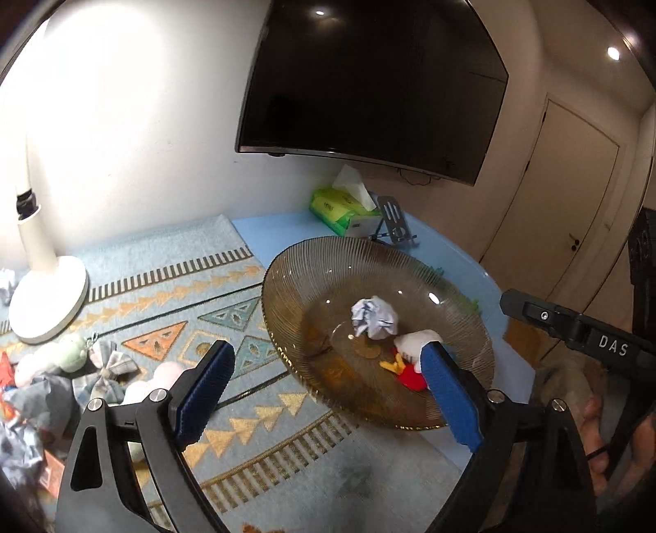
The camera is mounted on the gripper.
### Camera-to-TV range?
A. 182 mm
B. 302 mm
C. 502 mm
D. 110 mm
B. 302 mm

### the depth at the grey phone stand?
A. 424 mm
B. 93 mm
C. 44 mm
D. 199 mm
A. 424 mm

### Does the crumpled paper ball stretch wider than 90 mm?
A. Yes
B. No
B. No

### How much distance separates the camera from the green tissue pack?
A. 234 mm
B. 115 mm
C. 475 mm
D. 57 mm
C. 475 mm

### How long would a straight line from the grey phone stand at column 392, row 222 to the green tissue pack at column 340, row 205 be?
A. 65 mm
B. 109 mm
B. 109 mm

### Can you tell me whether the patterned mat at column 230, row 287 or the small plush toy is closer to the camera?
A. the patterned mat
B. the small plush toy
B. the small plush toy

